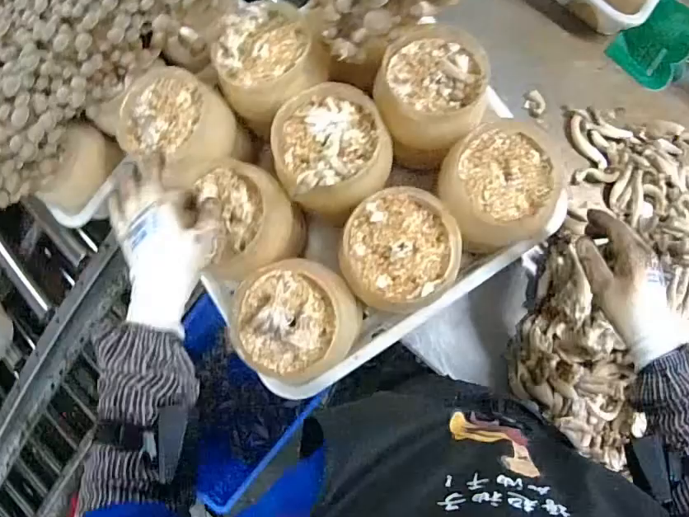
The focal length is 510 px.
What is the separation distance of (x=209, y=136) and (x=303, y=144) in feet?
0.377

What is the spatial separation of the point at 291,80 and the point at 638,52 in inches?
22.31

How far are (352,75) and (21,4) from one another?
19.44 inches

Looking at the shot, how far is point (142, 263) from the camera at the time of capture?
45.5cm

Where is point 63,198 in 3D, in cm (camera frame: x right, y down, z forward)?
(-40.3, -8.8, 64.1)

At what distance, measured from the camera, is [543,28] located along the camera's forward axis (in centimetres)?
71.3

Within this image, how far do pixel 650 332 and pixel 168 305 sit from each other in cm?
46.1

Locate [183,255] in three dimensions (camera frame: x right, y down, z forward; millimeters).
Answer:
(-151, -3, 457)

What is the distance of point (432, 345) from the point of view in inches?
26.25

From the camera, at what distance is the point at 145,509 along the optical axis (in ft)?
1.164

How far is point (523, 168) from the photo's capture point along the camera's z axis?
0.523 metres

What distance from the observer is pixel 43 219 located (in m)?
0.797

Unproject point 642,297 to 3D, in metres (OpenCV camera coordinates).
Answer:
(0.286, 0.036, 0.424)

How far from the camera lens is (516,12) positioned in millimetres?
726

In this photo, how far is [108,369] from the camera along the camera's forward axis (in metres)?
0.410

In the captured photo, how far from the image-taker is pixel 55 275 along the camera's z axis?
1.380 m

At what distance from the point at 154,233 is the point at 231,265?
0.382ft
